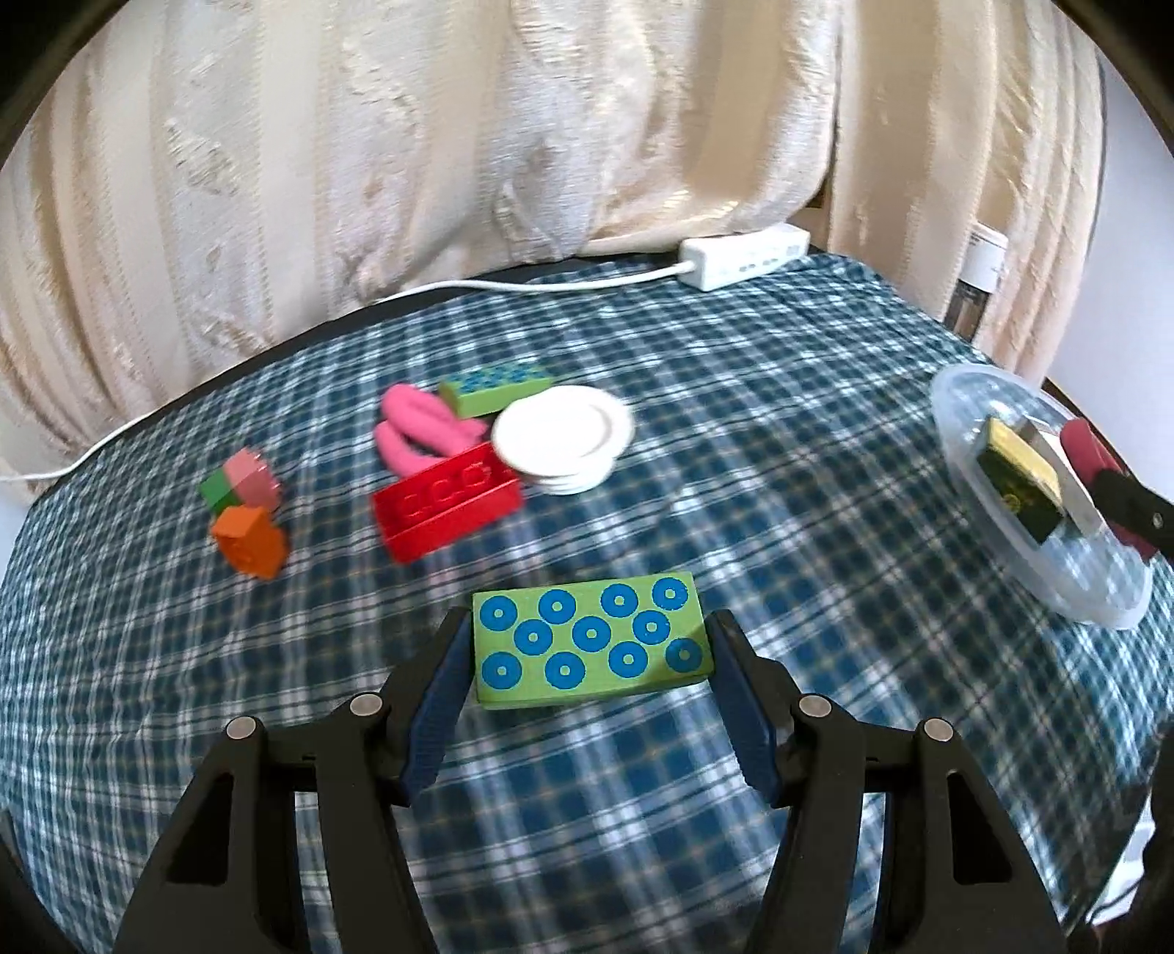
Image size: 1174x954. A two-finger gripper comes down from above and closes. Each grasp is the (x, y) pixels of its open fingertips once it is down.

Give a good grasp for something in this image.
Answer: [[241, 586], [272, 519]]

